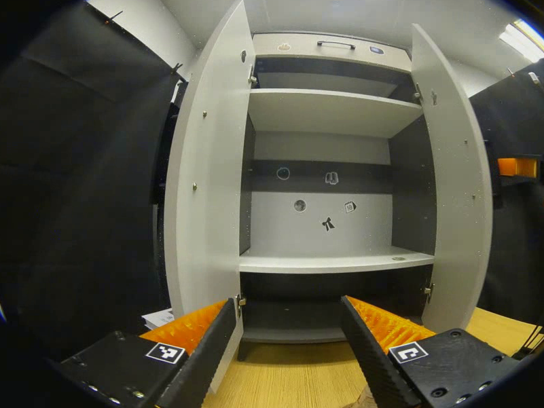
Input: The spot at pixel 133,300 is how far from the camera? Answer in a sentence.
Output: Measured from the camera, the spot at pixel 133,300 is 71.8 centimetres away.
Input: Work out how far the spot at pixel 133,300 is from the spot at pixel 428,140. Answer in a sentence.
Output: The vector from the spot at pixel 133,300 to the spot at pixel 428,140 has a length of 125.1 centimetres.
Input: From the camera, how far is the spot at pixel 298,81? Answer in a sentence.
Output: The spot at pixel 298,81 has a depth from the camera of 63.0 centimetres.
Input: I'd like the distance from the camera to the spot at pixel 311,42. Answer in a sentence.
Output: Seen from the camera, the spot at pixel 311,42 lies at a depth of 49.1 centimetres.
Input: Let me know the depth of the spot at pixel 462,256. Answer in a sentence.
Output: In camera coordinates, the spot at pixel 462,256 has a depth of 29.9 centimetres.
